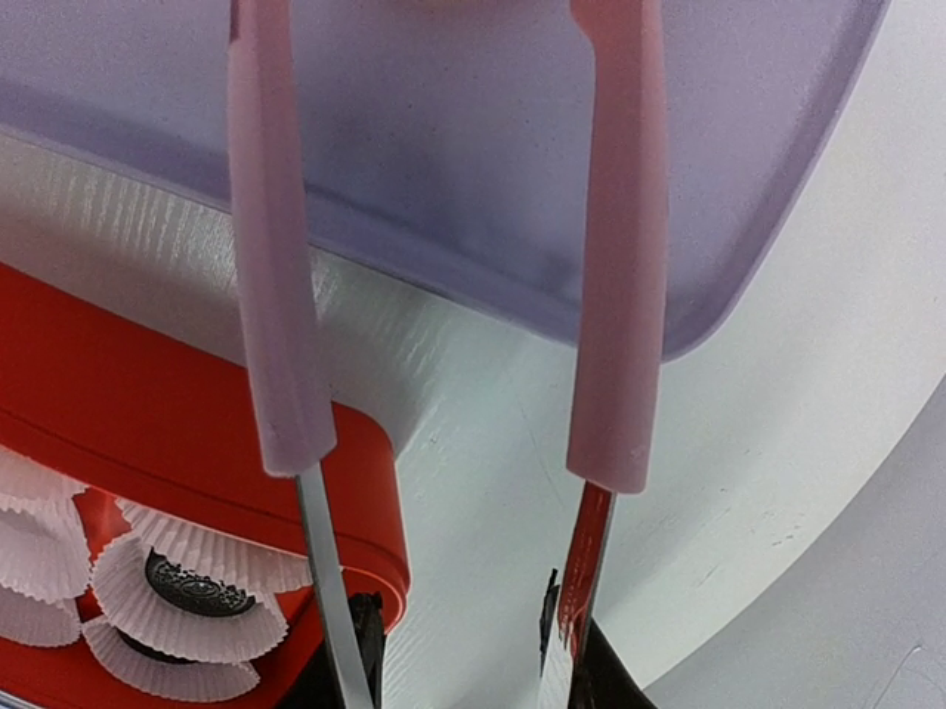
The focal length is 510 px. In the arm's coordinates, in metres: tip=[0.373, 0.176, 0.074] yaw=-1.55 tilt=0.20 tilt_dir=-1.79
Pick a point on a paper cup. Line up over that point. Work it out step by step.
Paper cup: at (133, 606)
Where the gripper would land: (411, 407)
Gap right in the image ≈ -0.123 m
Gap up in the image ≈ -0.071 m
Image right, in the arm's axes = (cos(yaw), sin(yaw)) = (cos(-1.55), sin(-1.55)) = (0.021, -1.000)
Image up, in the arm's axes = (-sin(yaw), cos(yaw)) = (1.000, 0.021)
Move = gap right · image right + gap up · image up = -0.123 · (0.021, -1.000) + (-0.071) · (1.000, 0.021) = (-0.074, 0.122) m
New position = tip + move = (0.373, 0.176) + (-0.074, 0.122) = (0.299, 0.298) m
Length of the move = √((-0.074)² + 0.122²) = 0.143 m
Lined up already (within 0.02 m)? 0.143 ≥ 0.02, so no
